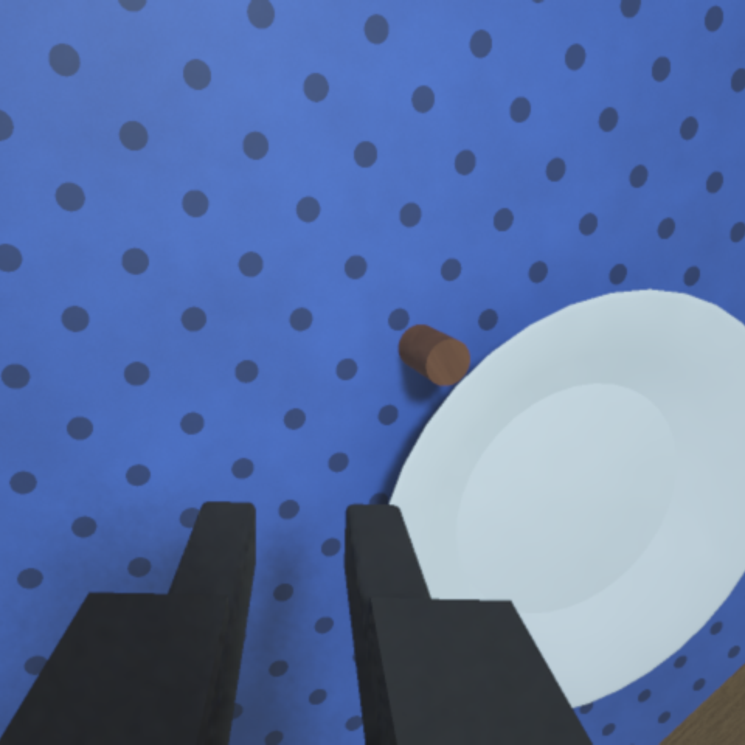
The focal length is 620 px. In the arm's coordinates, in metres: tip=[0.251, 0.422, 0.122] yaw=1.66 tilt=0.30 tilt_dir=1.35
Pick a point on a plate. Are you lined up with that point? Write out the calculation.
Plate: pixel (602, 480)
Going straight down, the gripper lands at: (232, 402)
Offset right in the picture ≈ 0.181 m
Offset up in the picture ≈ -0.054 m
Picture right, in the arm's axes = (cos(yaw), sin(yaw)) = (cos(1.66), sin(1.66)) = (-0.089, 0.996)
Picture up, in the arm's axes = (-sin(yaw), cos(yaw)) = (-0.996, -0.089)
Move = offset right × picture right + offset up × picture up = 0.181 × (-0.089, 0.996) + (-0.054) × (-0.996, -0.089) = (0.038, 0.185) m
Goal = tip + move = (0.251, 0.422) + (0.038, 0.185) = (0.289, 0.607) m
Length of the move = √(0.038² + 0.185²) = 0.189 m
Lined up (within 0.02 m)? 0.189 ≥ 0.02, so no
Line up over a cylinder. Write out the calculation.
Cylinder: pixel (433, 354)
Going straight down, the gripper lands at: (232, 402)
Offset right in the picture ≈ 0.071 m
Offset up in the picture ≈ 0.023 m
Picture right, in the arm's axes = (cos(yaw), sin(yaw)) = (cos(1.66), sin(1.66)) = (-0.089, 0.996)
Picture up, in the arm's axes = (-sin(yaw), cos(yaw)) = (-0.996, -0.089)
Move = offset right × picture right + offset up × picture up = 0.071 × (-0.089, 0.996) + 0.023 × (-0.996, -0.089) = (-0.029, 0.069) m
Goal = tip + move = (0.251, 0.422) + (-0.029, 0.069) = (0.222, 0.491) m
Length of the move = √((-0.029)² + 0.069²) = 0.075 m
Lined up before moving (within 0.02 m)? 0.075 ≥ 0.02, so no
